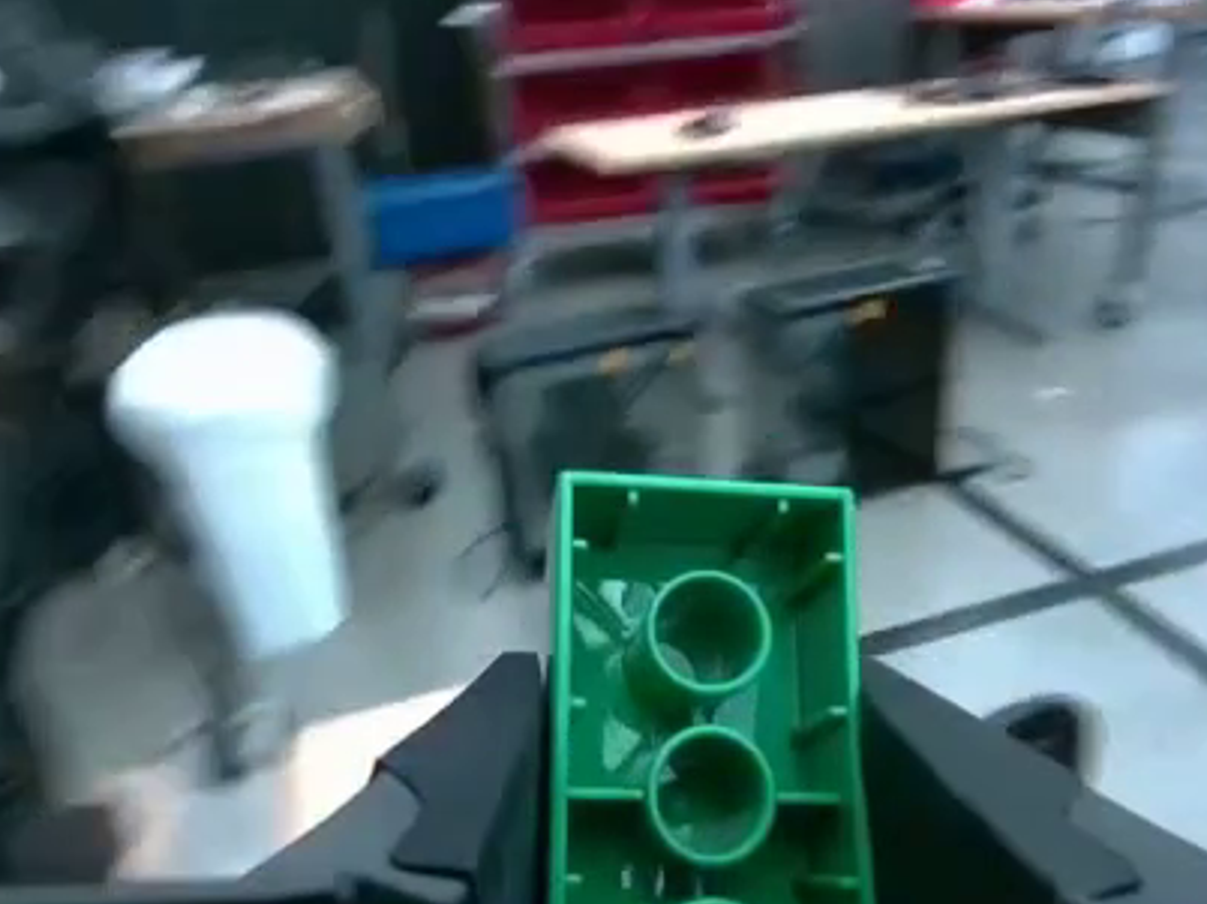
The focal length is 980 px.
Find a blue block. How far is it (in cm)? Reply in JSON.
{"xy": [445, 217], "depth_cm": 345.2}
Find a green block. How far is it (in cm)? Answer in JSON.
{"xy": [713, 887], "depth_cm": 9.6}
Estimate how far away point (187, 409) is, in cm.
180.7
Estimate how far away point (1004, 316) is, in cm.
341.4
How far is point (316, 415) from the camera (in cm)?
196.3
